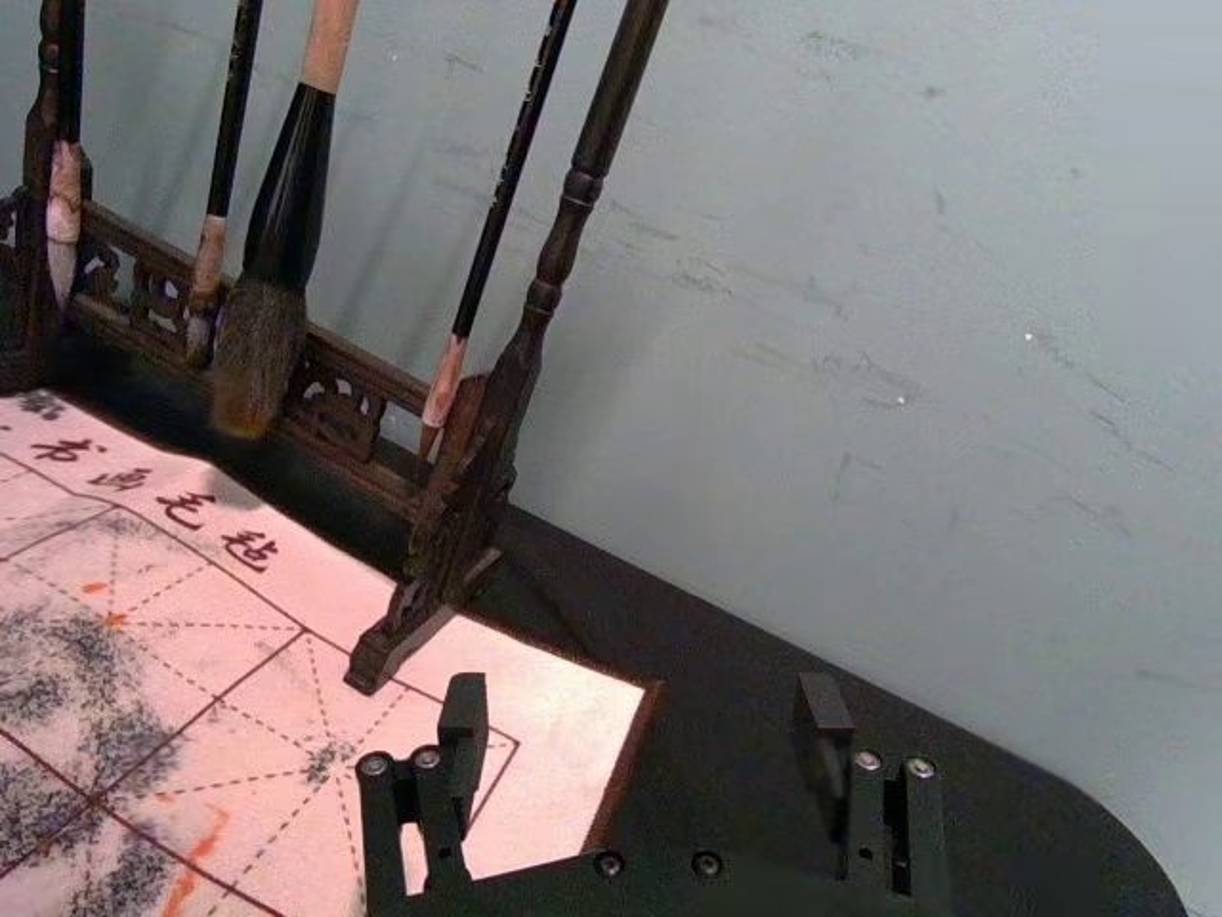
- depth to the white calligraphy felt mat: 25.0 cm
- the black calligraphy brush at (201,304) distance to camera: 31.5 cm
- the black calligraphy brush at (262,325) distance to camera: 28.8 cm
